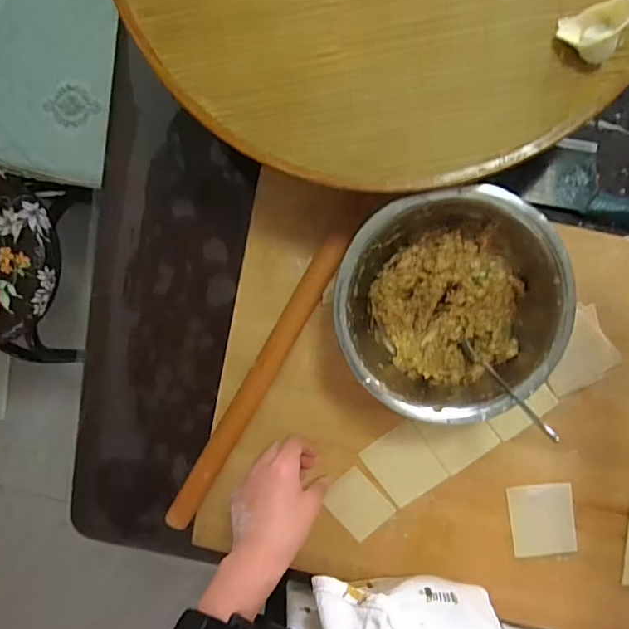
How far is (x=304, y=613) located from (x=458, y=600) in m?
0.161

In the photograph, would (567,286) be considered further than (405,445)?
No

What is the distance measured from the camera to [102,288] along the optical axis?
0.573 m

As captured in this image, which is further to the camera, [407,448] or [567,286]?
[407,448]

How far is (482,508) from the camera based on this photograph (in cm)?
51.5

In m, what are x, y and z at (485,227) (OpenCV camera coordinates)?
(0.156, -0.075, 0.475)

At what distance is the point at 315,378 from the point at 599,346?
28.4 cm

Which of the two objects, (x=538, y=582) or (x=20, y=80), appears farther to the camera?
(x=20, y=80)

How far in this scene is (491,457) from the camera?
513mm

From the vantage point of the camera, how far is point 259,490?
0.437 meters

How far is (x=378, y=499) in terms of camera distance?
1.698 feet

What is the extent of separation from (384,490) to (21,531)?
162.2 centimetres

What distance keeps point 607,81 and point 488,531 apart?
419 millimetres

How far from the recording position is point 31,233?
89.2cm

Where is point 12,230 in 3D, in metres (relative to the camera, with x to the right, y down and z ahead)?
(-0.501, -0.131, 0.891)

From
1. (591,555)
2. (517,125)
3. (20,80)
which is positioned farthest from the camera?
(20,80)

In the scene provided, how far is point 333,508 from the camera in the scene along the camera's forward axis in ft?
1.706

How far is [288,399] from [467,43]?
345mm

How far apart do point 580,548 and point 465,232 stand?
0.350m

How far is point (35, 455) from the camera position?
156.2 centimetres

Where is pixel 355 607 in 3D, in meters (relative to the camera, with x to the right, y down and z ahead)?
(0.037, 0.261, 0.422)

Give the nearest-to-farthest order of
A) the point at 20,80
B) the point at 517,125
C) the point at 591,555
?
the point at 517,125 → the point at 591,555 → the point at 20,80

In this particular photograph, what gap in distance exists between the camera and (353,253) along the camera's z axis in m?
0.437
